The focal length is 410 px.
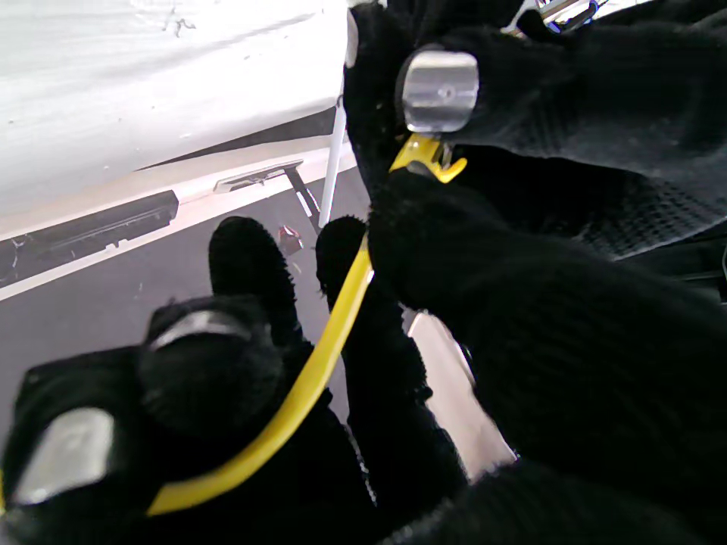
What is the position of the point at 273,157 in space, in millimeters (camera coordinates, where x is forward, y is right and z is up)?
(823, -183, 232)

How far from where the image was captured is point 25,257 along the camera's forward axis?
440mm

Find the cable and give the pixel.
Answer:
(300, 390)

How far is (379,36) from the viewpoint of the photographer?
0.306ft

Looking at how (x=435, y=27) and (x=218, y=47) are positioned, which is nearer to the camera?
(x=435, y=27)

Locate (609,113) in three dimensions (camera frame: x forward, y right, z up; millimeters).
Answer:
(83, 46, 30)

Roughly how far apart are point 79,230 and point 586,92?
0.579 metres

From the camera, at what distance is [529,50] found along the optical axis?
0.082m

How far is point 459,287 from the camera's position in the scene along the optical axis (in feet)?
0.235

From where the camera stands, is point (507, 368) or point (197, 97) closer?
point (507, 368)

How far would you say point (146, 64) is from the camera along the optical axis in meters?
0.250

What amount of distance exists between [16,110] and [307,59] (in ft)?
0.921

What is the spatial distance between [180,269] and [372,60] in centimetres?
58.3

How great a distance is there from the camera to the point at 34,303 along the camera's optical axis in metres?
0.440

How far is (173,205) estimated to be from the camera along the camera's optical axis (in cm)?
61.3

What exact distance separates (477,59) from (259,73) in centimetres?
36.6

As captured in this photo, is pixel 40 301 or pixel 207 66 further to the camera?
pixel 40 301

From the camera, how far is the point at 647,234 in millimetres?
124
